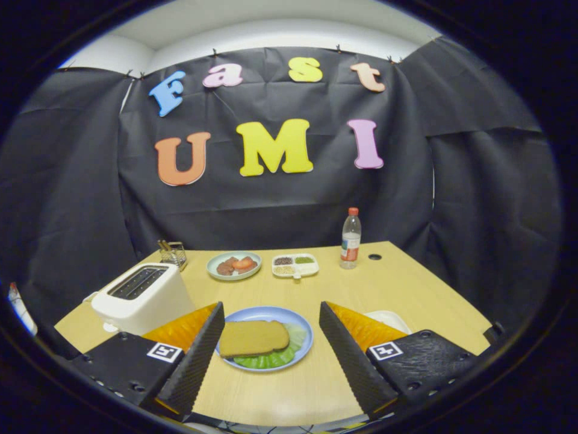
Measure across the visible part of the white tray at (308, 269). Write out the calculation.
Physical span ≈ 16.3 cm
Opposite edges: (271, 266), (317, 263)
Span in pixels = √((317 - 271)² + (266 - 263)²) = 46 px
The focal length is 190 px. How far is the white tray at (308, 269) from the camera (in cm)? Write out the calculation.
Depth = focal length × physical span / span in pixels = 190 × 16.3 / 46 = 67.3 cm
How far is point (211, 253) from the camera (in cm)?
85.1
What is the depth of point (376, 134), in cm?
82.5
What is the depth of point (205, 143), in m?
0.868
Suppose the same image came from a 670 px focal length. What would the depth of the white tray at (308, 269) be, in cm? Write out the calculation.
Depth = focal length × physical span / span in pixels = 670 × 16.3 / 46 = 237.4 cm
